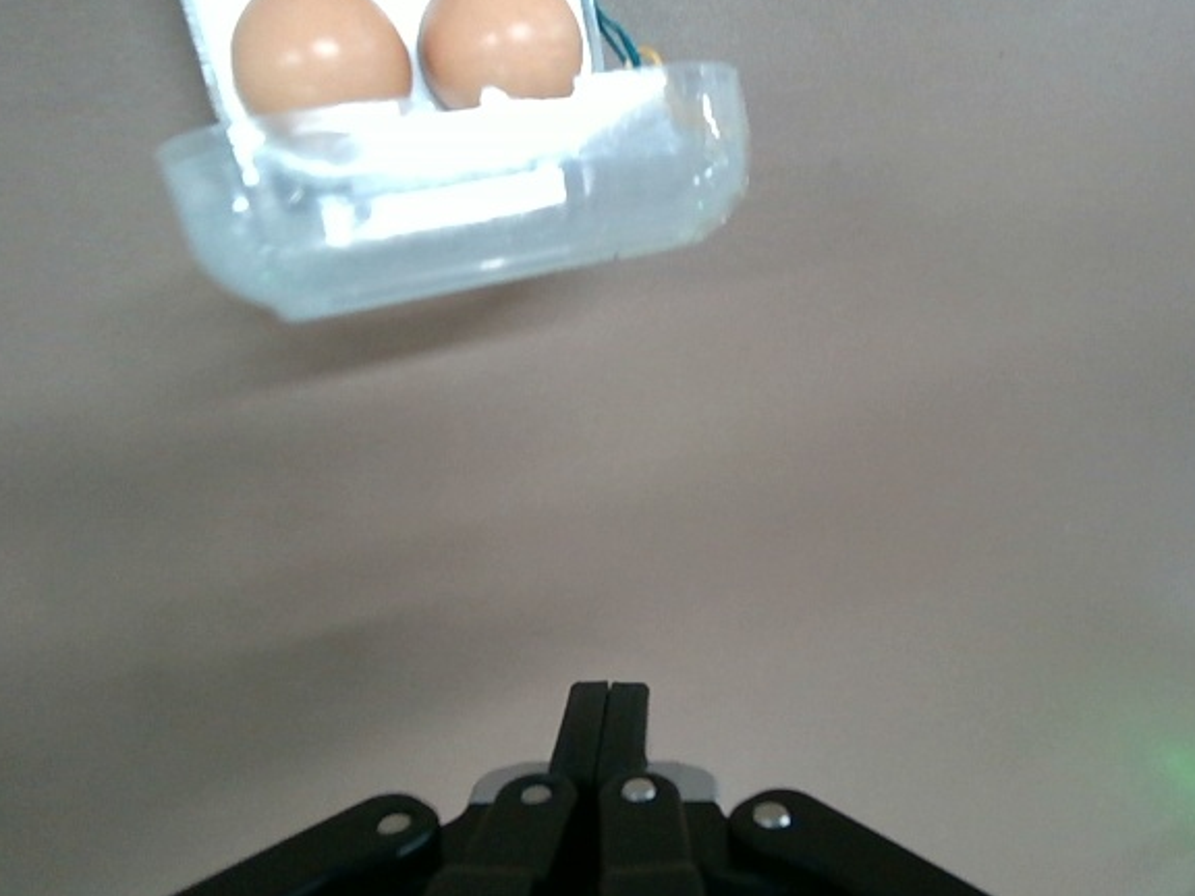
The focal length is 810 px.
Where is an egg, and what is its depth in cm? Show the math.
Location: (314, 42)
Endpoints: (231, 49), (394, 29)
Size in the image = √((394 − 231)² + (49 − 29)²) = 164 px
Actual size ≈ 3.9 cm
Depth = focal length × actual size ÷ size in the image = 810 × 3.9 ÷ 164 = 19.3 cm
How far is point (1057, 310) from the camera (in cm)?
34.7
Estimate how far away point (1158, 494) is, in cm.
39.6
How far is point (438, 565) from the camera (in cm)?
27.8
